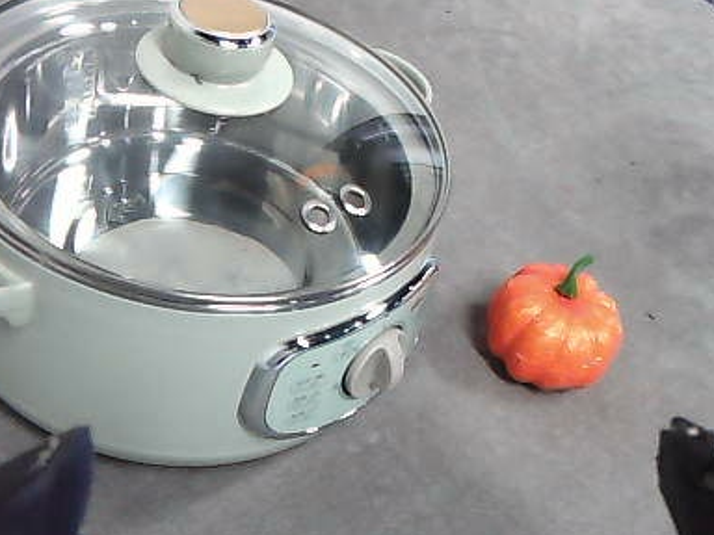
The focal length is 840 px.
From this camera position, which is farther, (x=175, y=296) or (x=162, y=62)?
(x=162, y=62)

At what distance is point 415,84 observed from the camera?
0.508 m

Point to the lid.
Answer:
(190,140)

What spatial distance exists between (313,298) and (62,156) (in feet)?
0.593

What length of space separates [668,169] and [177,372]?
20.72 inches

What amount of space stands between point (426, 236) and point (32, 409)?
200 millimetres

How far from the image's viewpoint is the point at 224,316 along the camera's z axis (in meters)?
0.335

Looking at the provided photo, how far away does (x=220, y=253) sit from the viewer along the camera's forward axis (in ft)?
1.707

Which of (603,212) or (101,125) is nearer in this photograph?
(101,125)

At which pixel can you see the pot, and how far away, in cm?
[153, 335], 33.9 cm

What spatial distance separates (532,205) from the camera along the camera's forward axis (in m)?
0.652

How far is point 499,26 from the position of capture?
84.4 centimetres

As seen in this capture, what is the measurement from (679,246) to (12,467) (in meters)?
0.622

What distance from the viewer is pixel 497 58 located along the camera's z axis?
2.616 ft

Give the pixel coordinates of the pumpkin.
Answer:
[556, 327]

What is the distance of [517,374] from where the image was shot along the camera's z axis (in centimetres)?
50.9

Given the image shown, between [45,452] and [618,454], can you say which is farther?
[618,454]

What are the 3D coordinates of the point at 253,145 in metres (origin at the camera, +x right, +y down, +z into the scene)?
(-0.060, -0.071, 0.495)

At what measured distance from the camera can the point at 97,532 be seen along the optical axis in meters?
0.401

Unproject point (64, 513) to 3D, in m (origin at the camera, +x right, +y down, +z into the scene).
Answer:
(-0.041, 0.034, 0.119)
